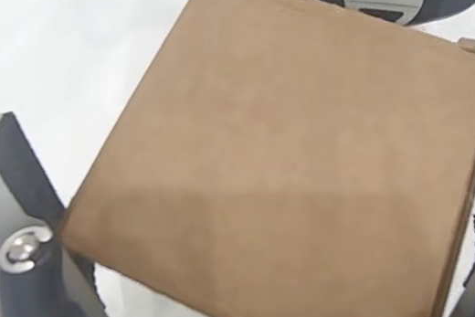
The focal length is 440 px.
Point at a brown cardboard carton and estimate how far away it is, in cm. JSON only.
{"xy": [287, 174], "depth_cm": 9.5}
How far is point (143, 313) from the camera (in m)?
0.160
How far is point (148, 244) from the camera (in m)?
0.090
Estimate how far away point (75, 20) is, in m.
0.215
